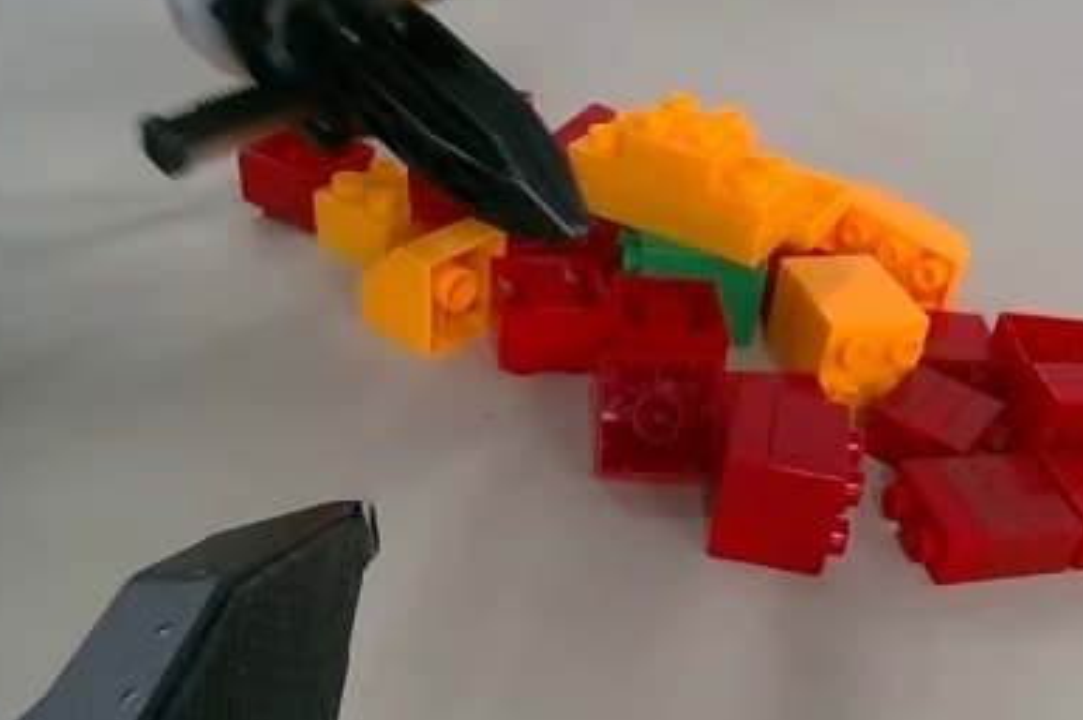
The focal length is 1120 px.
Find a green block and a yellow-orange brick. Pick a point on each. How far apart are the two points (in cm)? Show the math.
Green block: at (656, 260), depth ≈ 31.6 cm
Yellow-orange brick: at (845, 324), depth ≈ 29.8 cm
Difference across the image ≈ 5.5 cm
Depth difference = 31.6 − 29.8 = 1.8 cm
Distance = √(difference across the image² + depth difference²) = √(5.5² + 1.8²) = 5.8 cm
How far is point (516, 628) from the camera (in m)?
0.237
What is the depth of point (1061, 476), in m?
0.284
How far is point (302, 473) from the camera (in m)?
0.265
